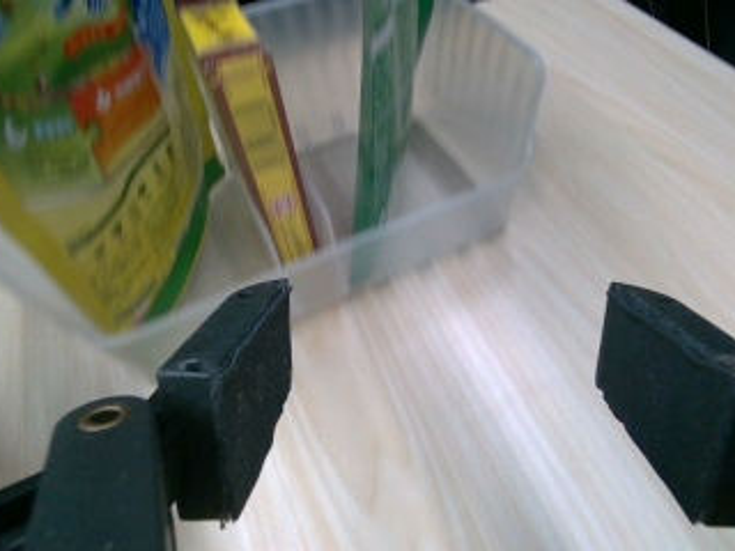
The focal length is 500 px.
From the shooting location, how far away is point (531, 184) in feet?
0.991

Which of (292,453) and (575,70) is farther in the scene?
(575,70)

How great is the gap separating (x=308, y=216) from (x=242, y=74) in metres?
0.075

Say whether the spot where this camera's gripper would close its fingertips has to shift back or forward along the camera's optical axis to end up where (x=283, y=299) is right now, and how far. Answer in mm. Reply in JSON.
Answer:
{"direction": "back", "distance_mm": 19}

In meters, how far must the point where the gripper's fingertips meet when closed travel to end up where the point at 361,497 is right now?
0.127

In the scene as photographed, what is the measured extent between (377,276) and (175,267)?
0.101 meters

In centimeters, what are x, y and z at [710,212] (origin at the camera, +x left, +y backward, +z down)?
(-19.8, -27.5, -3.7)

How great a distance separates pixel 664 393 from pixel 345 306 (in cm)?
19.4

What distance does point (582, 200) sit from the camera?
0.290 metres

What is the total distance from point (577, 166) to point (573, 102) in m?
0.069

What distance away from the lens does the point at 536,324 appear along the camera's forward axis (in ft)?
0.800

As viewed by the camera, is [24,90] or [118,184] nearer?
[24,90]

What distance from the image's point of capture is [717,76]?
349mm

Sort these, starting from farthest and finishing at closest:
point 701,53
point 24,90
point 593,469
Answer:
point 701,53 → point 593,469 → point 24,90

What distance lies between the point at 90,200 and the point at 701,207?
0.307m

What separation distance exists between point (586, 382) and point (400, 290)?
3.99 inches

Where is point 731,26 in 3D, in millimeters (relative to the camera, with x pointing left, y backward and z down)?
(-815, -1063, -559)

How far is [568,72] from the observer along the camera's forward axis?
14.52 inches

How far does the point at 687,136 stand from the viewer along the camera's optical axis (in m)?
0.314

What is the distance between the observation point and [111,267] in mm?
201

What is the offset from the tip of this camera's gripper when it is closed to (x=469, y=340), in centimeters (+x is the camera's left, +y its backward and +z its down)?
(-3.5, -13.1, 2.6)

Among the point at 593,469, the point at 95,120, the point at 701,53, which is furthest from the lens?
the point at 701,53

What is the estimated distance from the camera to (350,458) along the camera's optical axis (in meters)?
0.216

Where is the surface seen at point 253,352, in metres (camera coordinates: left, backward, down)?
(0.017, -0.079, 0.012)

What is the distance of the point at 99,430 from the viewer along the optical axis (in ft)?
0.210

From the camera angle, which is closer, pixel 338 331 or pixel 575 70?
pixel 338 331

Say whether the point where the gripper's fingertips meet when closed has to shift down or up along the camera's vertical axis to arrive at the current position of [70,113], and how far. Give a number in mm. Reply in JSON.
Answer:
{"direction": "up", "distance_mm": 59}
